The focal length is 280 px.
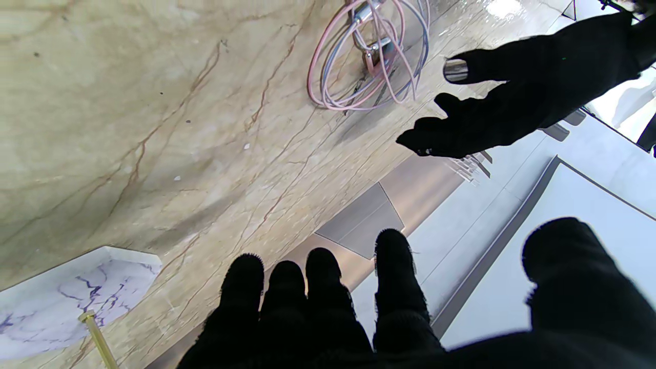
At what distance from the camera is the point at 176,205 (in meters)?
0.193

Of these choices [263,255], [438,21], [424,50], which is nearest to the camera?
[438,21]

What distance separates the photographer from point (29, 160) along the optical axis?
0.109 metres

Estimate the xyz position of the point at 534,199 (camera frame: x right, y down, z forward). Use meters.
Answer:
(0.576, 0.042, 0.776)

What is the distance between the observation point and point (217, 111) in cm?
15.9

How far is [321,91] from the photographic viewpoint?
218 mm

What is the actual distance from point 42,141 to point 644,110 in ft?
15.938

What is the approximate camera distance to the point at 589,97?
19.6cm

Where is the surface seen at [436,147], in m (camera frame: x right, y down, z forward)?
(0.102, -0.035, 0.263)

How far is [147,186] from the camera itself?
163 mm

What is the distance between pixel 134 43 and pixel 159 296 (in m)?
0.251

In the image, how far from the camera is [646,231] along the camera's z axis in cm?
79.4

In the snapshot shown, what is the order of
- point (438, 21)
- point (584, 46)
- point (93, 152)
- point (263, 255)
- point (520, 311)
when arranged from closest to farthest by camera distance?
point (93, 152), point (584, 46), point (438, 21), point (263, 255), point (520, 311)

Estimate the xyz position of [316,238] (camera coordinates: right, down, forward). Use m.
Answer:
(-0.022, 0.112, 0.582)

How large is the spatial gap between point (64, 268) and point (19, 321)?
1.21 inches

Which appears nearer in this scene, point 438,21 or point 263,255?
point 438,21

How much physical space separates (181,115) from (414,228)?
588mm

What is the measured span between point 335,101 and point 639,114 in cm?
457.4

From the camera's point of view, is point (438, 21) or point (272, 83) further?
point (438, 21)

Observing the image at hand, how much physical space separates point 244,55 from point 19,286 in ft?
0.558

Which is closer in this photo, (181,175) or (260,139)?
(181,175)

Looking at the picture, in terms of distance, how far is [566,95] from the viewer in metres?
0.195

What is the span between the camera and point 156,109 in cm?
13.3
